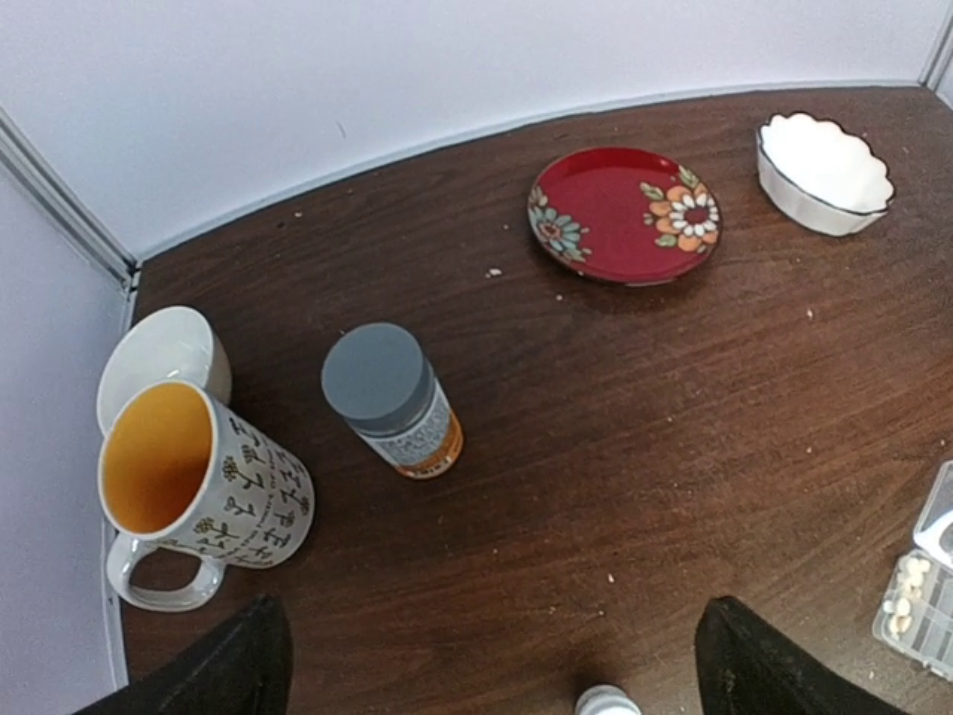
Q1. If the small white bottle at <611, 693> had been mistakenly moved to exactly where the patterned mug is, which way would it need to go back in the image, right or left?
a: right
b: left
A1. a

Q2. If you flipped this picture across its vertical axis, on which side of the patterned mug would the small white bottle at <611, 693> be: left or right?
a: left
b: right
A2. a

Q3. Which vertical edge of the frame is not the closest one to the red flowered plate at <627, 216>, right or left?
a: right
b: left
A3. b

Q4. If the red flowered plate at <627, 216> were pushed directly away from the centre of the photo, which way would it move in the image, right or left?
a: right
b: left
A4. a

